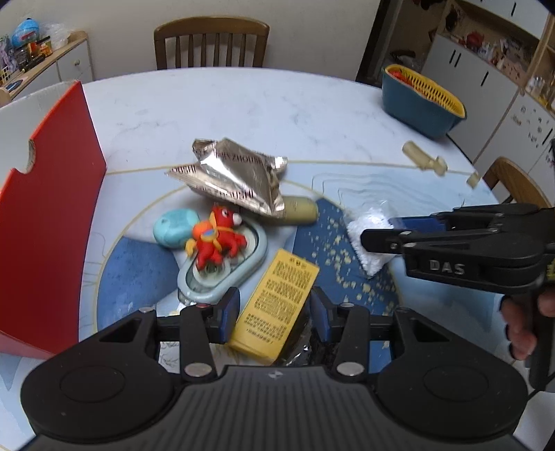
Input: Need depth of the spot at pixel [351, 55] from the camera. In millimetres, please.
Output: 1025 mm
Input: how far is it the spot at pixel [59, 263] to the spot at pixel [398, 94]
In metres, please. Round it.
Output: 0.49 m
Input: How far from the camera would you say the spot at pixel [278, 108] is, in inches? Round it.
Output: 14 in
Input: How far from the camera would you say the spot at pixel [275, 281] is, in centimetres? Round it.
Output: 16 cm
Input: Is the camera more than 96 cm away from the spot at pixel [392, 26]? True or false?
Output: true
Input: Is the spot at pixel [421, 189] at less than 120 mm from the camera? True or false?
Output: false
